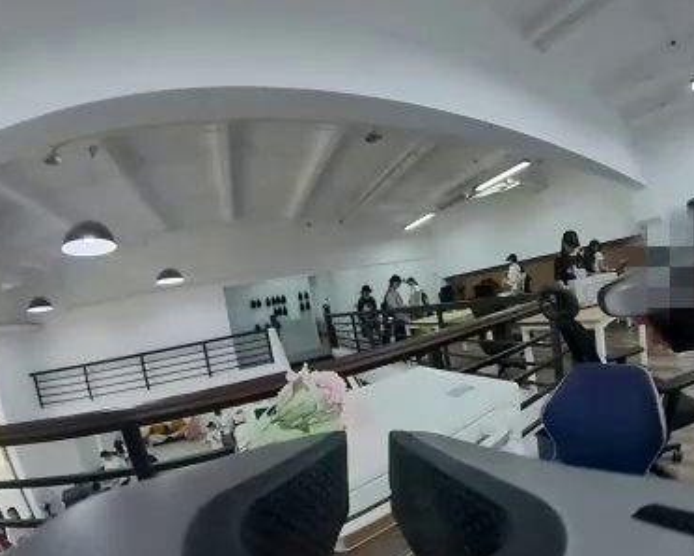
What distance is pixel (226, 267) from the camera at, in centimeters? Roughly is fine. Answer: 637
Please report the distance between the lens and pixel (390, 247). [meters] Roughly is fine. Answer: 7.46
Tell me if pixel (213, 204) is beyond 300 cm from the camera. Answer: yes
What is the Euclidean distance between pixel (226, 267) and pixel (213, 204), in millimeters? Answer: 1600
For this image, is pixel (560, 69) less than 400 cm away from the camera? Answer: yes
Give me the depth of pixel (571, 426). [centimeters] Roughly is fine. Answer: 79
